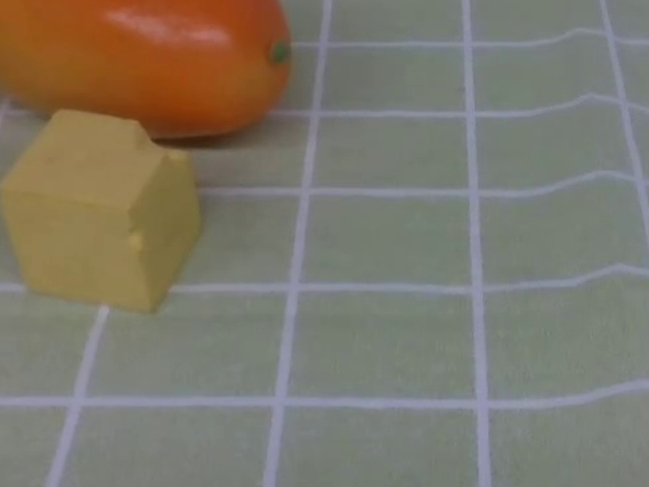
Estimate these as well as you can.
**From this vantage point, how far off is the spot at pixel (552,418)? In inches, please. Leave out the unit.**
11.0

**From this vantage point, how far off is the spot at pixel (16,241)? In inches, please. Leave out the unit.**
12.4

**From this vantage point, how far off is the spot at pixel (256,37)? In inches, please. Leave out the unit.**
13.4

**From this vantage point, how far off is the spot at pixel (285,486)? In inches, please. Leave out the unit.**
10.7

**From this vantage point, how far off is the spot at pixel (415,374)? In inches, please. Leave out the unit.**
11.6

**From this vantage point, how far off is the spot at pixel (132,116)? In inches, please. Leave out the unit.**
13.8

